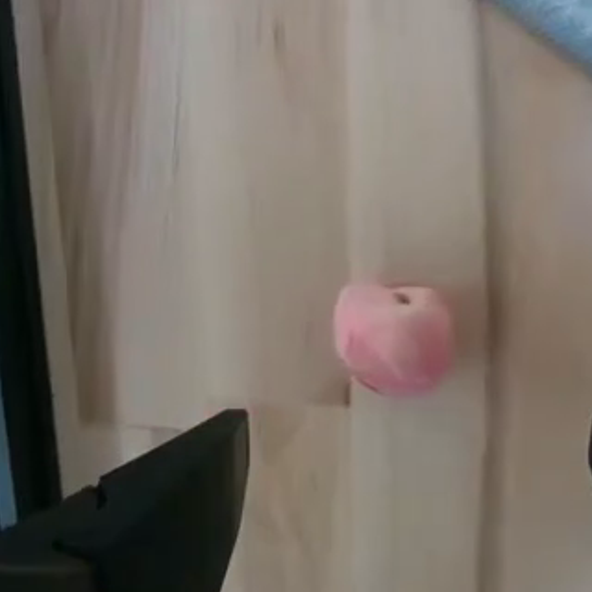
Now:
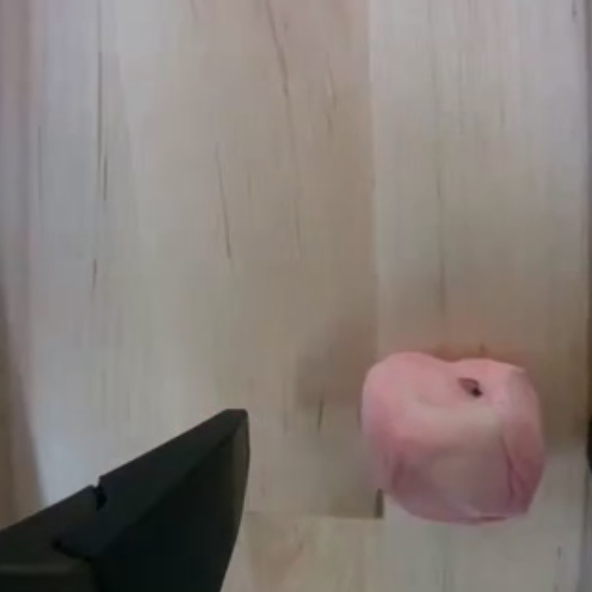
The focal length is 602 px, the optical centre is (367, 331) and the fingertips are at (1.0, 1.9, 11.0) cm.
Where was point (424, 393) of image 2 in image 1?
[373, 301]
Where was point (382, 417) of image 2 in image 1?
[345, 316]
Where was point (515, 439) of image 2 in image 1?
[430, 329]
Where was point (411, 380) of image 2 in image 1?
[365, 296]
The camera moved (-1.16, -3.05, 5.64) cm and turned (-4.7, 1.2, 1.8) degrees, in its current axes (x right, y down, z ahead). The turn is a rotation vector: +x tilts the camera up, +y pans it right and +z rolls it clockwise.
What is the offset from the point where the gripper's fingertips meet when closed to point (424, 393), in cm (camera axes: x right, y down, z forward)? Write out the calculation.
Same point in image 1: (373, 301)
Lens distortion: small
With the camera's turn undone = (373, 301) rotated by (4.7, -1.2, -1.8) degrees = (359, 251)
Disparity in y = 251 - 393 = -142 px
Pixels from centre = 251 - 331 = -80 px
Depth = (focal length · move down - pixels from centre · move ahead) / disparity = (602 · (-3.05) - (-80) · 5.64) / (-142) = (-1836.1 - (-451.2)) / (-142) = -1384.9 / (-142) = 9.8 cm
Right of the camera = (x - centre x) · depth / focal length = (424 - 367) · 9.8 / 602 = 0.9 cm
Down from the camera = (y - centre y) · depth / focal length = (393 - 331) · 9.8 / 602 = 1.0 cm
From the fingertips = (right, down, depth) - fingertips = (0.9, 1.0, 9.8) - (1.0, 1.9, 11.0) = (-0.1, -0.9, -1.2) cm
Would the fingertips close on that exact spot? maybe
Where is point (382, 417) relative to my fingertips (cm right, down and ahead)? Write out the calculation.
Same point in image 1: (345, 316)
Lens distortion: small
With the camera's turn undone = (345, 316) rotated by (4.7, -1.2, -1.8) degrees = (331, 267)
Disparity in y = 267 - 417 = -150 px
Pixels from centre = 267 - 331 = -64 px
Depth = (focal length · move down - pixels from centre · move ahead) / disparity = (602 · (-3.05) - (-64) · 5.64) / (-150) = (-1836.1 - (-360.96)) / (-150) = -1475.14 / (-150) = 9.8 cm
Right of the camera = (x - centre x) · depth / focal length = (382 - 367) · 9.8 / 602 = 0.2 cm
Down from the camera = (y - centre y) · depth / focal length = (417 - 331) · 9.8 / 602 = 1.4 cm
From the fingertips = (right, down, depth) - fingertips = (0.2, 1.4, 9.8) - (1.0, 1.9, 11.0) = (-0.8, -0.5, -1.2) cm
Would the fingertips close on that exact spot? yes
